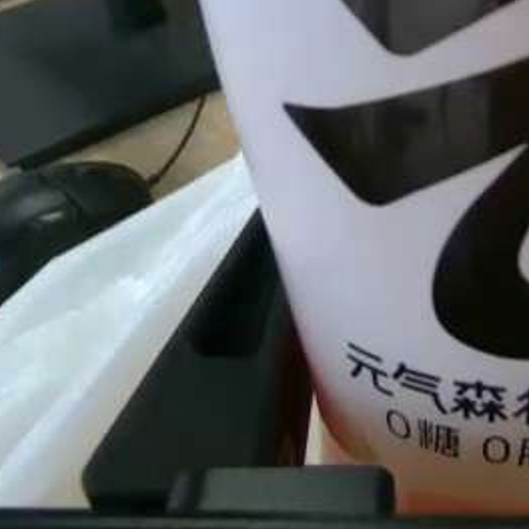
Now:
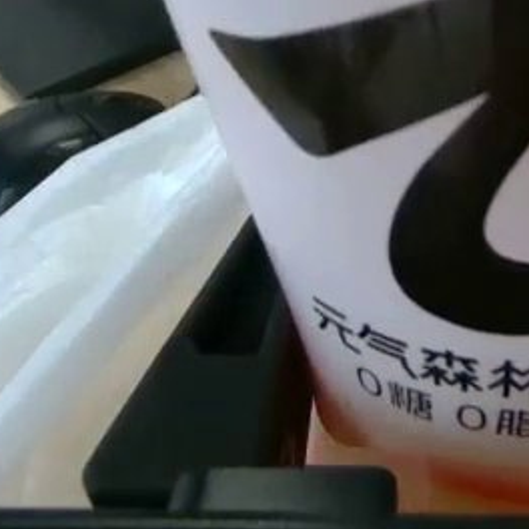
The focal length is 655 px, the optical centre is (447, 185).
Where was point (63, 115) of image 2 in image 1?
[45, 188]
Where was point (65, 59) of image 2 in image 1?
[46, 124]
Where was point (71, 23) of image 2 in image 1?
[52, 88]
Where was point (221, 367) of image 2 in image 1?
on the gripper
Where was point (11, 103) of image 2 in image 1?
out of view
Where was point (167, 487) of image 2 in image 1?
on the gripper
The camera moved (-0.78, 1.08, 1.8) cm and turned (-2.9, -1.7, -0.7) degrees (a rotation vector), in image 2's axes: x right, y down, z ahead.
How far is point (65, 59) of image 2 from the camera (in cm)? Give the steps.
Match in image 1: (46, 124)
Lens distortion: small
Without the rotation = (46, 124) rotated by (2.9, 1.7, 0.7) degrees = (71, 87)
Shift in y = 87 - 59 = 28 px
Pixels from centre = 87 - 185 = -98 px
Depth = (focal length × move down - pixels from centre × move ahead) / shift = (655 × 1.08 - (-98) × 1.8) / 28 = (707.4 - (-176.4)) / 28 = 883.8 / 28 = 31.6 cm
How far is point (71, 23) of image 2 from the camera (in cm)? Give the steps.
Match in image 1: (52, 88)
Lens distortion: small
Without the rotation = (52, 88) rotated by (2.9, 1.7, 0.7) degrees = (76, 51)
Shift in y = 51 - 23 = 28 px
Pixels from centre = 51 - 185 = -134 px
Depth = (focal length × move down - pixels from centre × move ahead) / shift = (655 × 1.08 - (-134) × 1.8) / 28 = (707.4 - (-241.2)) / 28 = 948.6 / 28 = 33.9 cm
